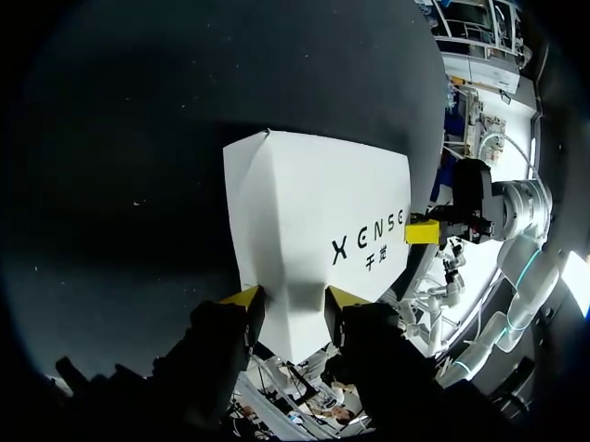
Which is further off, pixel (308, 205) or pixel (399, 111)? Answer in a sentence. Between pixel (308, 205) and pixel (399, 111), the greater distance from the camera belongs to pixel (399, 111).
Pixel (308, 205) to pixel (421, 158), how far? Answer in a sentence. Between pixel (308, 205) and pixel (421, 158), the distance is 39.4 cm.
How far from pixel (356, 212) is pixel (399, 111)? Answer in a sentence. Pixel (399, 111) and pixel (356, 212) sit about 20.5 cm from each other.
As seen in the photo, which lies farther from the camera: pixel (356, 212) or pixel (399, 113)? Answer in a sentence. Between pixel (356, 212) and pixel (399, 113), the one lying at greater depth is pixel (399, 113).
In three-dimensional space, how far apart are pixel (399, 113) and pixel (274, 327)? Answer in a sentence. The direct distance between pixel (399, 113) and pixel (274, 327) works out to 30.2 cm.
